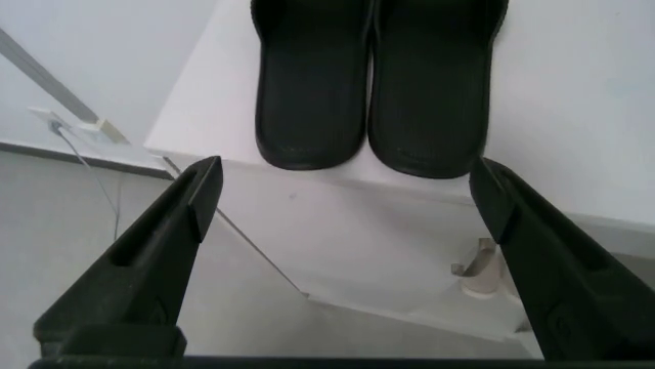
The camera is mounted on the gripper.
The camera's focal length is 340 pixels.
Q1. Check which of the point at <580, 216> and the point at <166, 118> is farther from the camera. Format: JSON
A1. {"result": "point at <166, 118>"}

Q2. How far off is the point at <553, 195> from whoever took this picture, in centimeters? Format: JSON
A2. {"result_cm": 23.6}

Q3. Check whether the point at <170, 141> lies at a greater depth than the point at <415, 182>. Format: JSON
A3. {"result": true}

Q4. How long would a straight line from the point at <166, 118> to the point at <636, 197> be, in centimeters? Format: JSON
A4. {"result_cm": 37.7}

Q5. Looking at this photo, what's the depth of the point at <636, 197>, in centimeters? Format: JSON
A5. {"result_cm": 23.0}

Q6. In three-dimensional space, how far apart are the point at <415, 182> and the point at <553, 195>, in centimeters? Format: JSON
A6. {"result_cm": 9.8}

